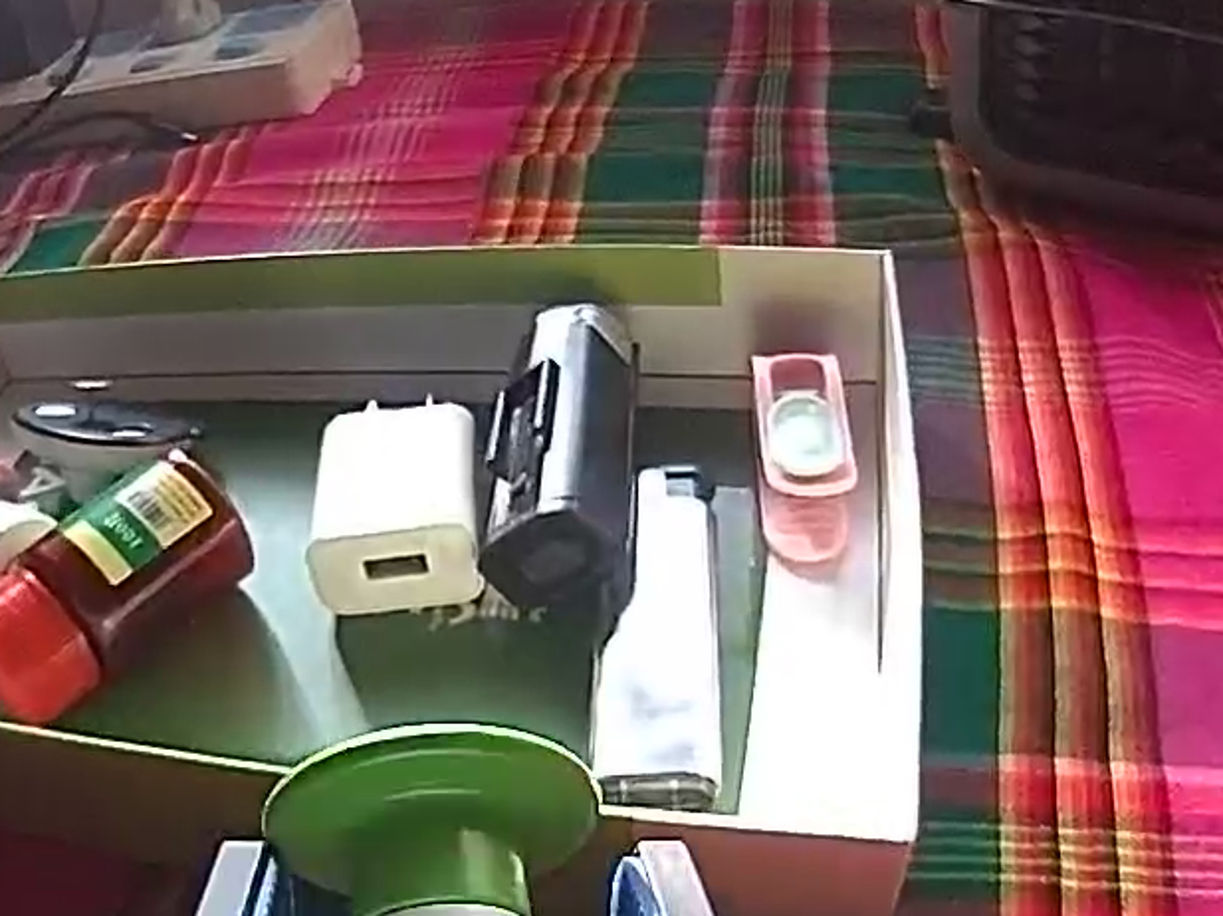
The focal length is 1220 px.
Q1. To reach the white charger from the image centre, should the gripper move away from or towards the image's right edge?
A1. away from

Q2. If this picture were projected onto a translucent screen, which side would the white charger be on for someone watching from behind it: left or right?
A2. right

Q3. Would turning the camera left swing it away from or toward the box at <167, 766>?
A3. toward

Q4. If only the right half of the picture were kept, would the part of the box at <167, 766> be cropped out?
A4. yes

